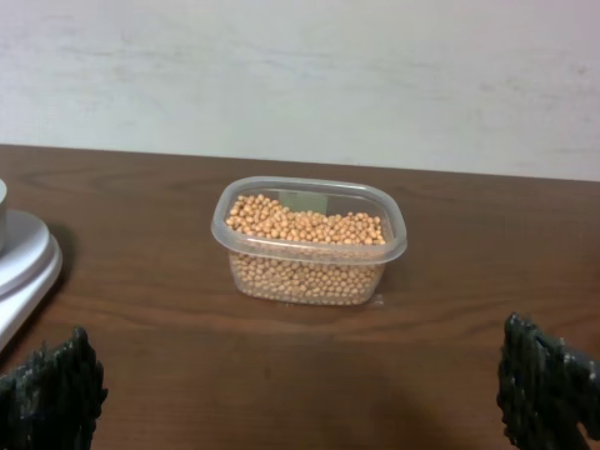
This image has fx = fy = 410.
The camera's distance to the point at 445,114 comes out to 23.2 in.
How much farther the point at 409,288 is than the point at 431,403 from the camera: 4.1 in.
Between the point at 539,250 and the point at 191,141, the one that lies farther from the camera is the point at 191,141.
From the lens, the point at 438,119 is about 23.3 in away.
The camera sees the point at 525,156 at a depth of 24.6 in.
